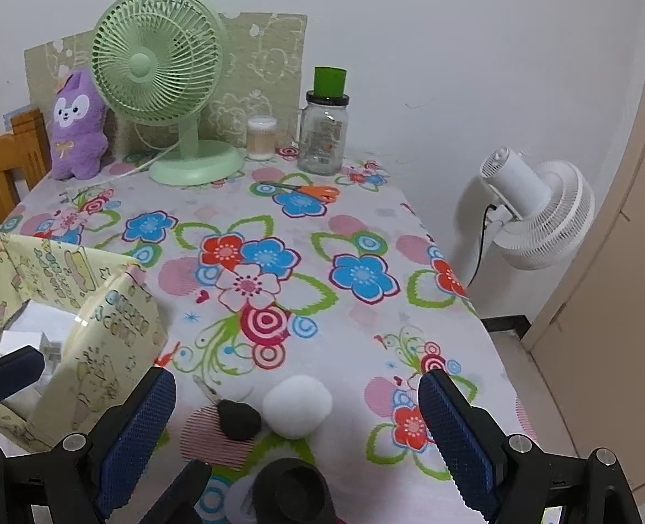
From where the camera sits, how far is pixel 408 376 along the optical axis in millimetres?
288

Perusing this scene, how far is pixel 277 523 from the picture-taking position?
6.58 inches

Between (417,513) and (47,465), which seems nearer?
(47,465)

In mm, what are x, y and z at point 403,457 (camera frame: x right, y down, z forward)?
(66, 150, 227)

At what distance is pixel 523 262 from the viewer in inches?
25.99

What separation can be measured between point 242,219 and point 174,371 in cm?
24.5

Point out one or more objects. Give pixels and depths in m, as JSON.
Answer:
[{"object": "swab pot", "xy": [261, 138], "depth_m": 0.587}, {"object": "white disc", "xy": [238, 506], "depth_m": 0.177}, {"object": "floral table", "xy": [354, 233], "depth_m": 0.453}, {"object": "white floor fan", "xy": [542, 211], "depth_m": 0.625}, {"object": "black key fob", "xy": [238, 418], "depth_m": 0.232}, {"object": "green fan", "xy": [158, 68], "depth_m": 0.351}]

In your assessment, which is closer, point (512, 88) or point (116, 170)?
point (116, 170)

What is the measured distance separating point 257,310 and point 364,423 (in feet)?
0.489

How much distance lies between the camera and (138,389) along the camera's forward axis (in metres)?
0.089

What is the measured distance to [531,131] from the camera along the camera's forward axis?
0.725 m

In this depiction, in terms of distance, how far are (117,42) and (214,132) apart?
1.038 ft

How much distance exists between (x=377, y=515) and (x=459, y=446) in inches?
6.66

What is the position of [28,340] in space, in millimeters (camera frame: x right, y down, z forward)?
(-250, 64, 204)

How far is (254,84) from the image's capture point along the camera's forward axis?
59.0 centimetres

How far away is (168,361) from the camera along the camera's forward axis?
0.267 meters

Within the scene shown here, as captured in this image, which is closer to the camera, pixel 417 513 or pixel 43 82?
pixel 417 513

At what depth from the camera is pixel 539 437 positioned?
3.098 ft
